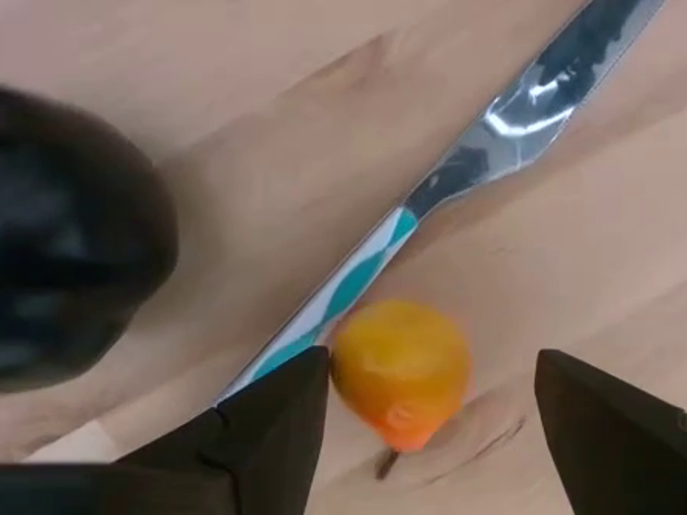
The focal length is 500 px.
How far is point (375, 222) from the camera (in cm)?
12.4
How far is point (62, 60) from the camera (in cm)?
11.4
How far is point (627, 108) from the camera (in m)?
0.126
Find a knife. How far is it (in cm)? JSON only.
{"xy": [436, 195], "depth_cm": 12.2}
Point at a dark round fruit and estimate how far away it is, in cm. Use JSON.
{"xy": [20, 232], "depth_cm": 8.0}
